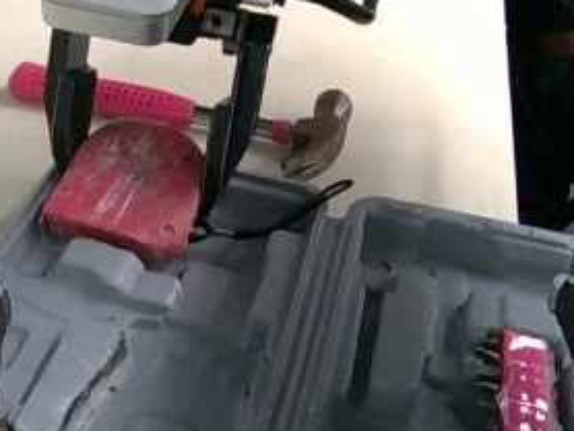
1. Pixel (79, 166) — depth?
33.0 cm
2. Tell me how far into the scene pixel (323, 407) sits, measured from the camera.
26.7 cm
3. Which is nearer in depth, pixel (331, 351) or pixel (321, 133)?
pixel (331, 351)
4. Depth reading at pixel (471, 19)?
54.8 cm
5. Pixel (335, 225) vs pixel (420, 190): is the first one nearer the camera? Reply YES or NO.
YES
6. I want to know how far pixel (420, 190) is from pixel (335, 225).
7.0 cm
7. How far do you reckon pixel (321, 133) is from pixel (471, 19)?
19.9 cm
